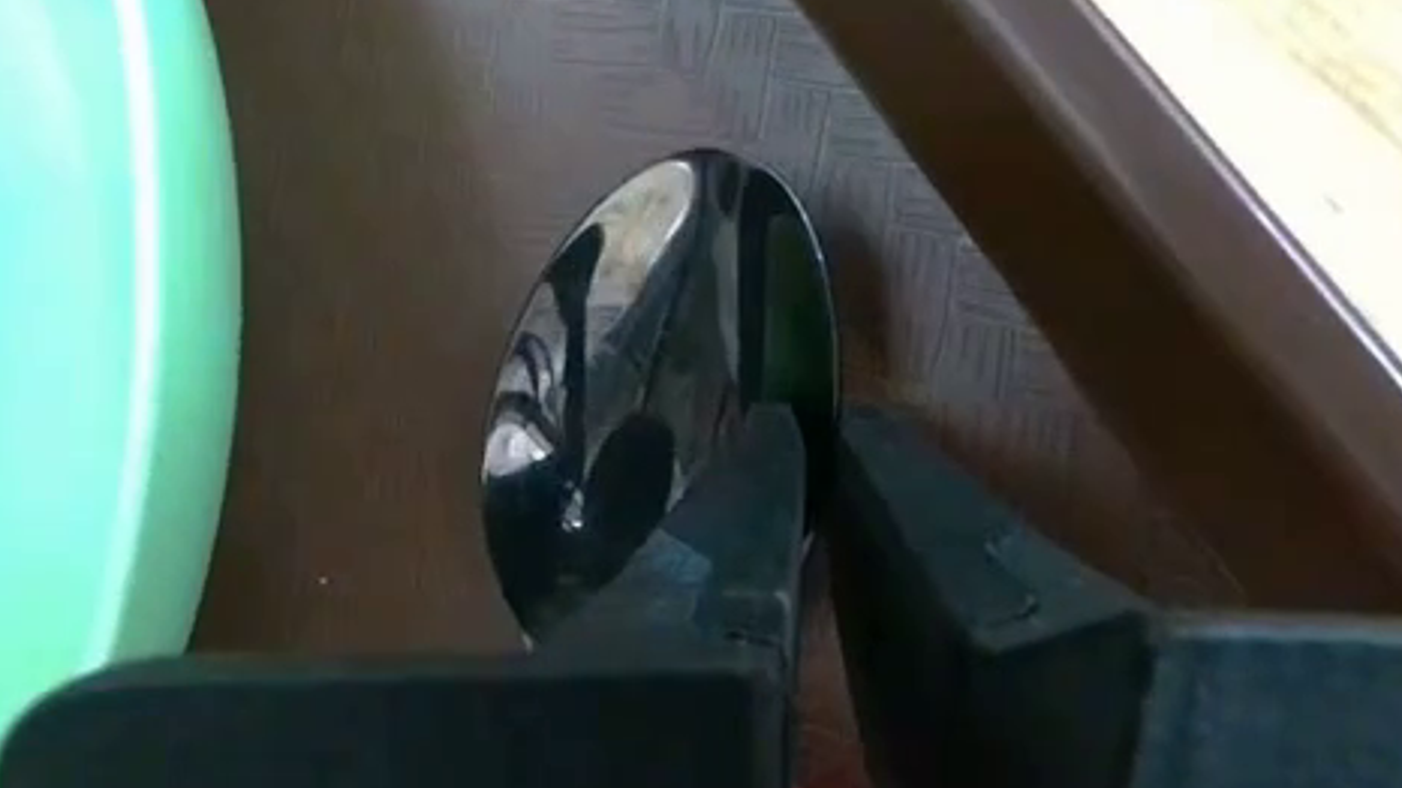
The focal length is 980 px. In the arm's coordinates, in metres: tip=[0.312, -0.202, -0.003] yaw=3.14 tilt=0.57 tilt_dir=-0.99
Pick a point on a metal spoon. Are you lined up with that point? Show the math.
Metal spoon: pixel (678, 317)
Spot straight below the gripper: (817, 436)
Error right in the picture: about -0.015 m
Error up in the picture: about 0.014 m
Picture right, in the arm's axes = (cos(yaw), sin(yaw)) = (cos(3.14), sin(3.14)) = (-1.000, 0.002)
Picture up, in the arm's axes = (-sin(yaw), cos(yaw)) = (-0.002, -1.000)
Move = error right * picture right + error up * picture up = -0.015 * (-1.000, 0.002) + 0.014 * (-0.002, -1.000) = (0.015, -0.014) m
New position = tip + move = (0.312, -0.202) + (0.015, -0.014) = (0.327, -0.216) m
Length of the move = sqrt(0.015^2 + (-0.014)^2) = 0.021 m
Lined up (within 0.02 m)? 0.021 >= 0.02, so no
